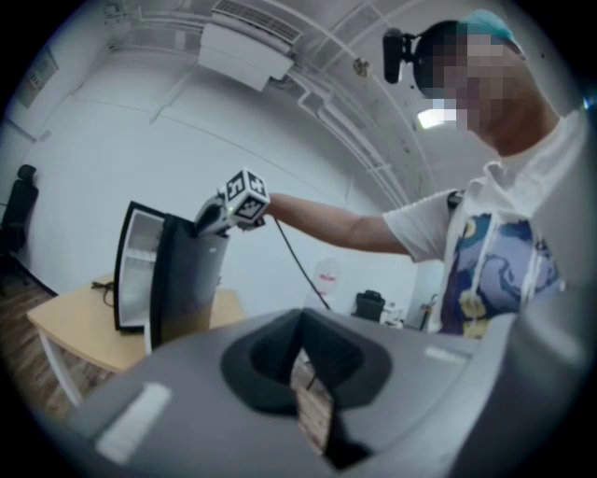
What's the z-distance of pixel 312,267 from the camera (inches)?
It's roughly 68.5 in from the lens.

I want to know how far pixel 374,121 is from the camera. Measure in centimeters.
146.6 cm or so.

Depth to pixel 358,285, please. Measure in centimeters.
The camera is 226.1 cm from pixel 358,285.

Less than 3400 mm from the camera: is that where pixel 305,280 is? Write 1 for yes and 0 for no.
1

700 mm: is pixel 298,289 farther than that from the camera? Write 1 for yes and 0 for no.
1

